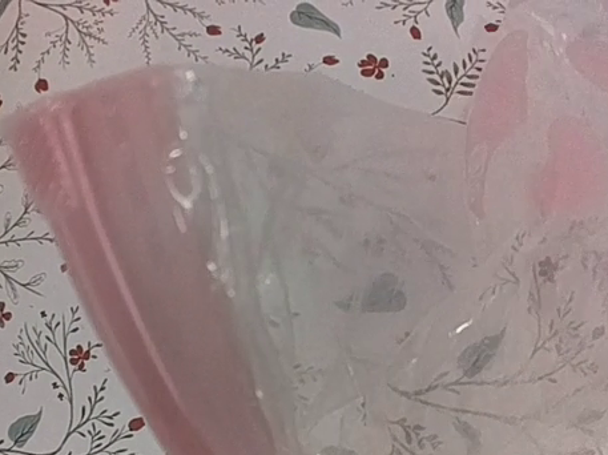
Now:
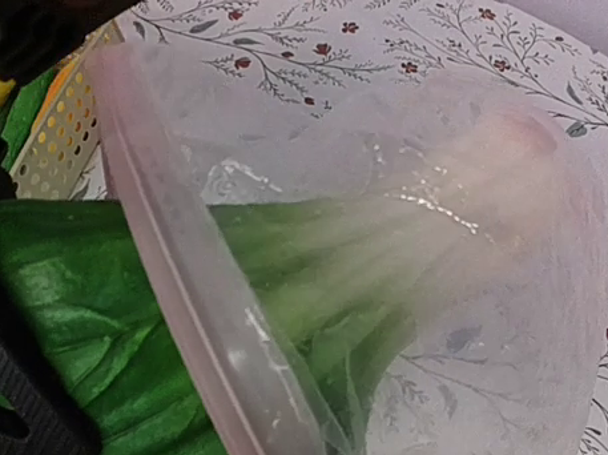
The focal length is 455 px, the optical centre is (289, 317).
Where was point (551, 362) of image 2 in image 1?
[595, 366]
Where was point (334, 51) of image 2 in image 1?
out of view
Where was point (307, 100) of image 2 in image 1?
[211, 29]
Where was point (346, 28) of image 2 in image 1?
out of view
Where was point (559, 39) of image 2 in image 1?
out of view
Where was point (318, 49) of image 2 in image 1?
out of view
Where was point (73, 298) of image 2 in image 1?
moved
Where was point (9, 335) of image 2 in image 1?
out of view
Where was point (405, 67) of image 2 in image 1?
out of view
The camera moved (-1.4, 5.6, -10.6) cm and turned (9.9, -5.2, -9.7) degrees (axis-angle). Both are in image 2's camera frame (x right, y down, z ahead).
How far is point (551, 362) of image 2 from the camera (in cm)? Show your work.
Match in image 1: (595, 366)
Lens distortion: too large to triangulate
Depth ≈ 28.5 cm
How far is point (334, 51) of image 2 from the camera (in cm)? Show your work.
Match in image 1: out of view, so can't triangulate
Depth ≈ 36.2 cm
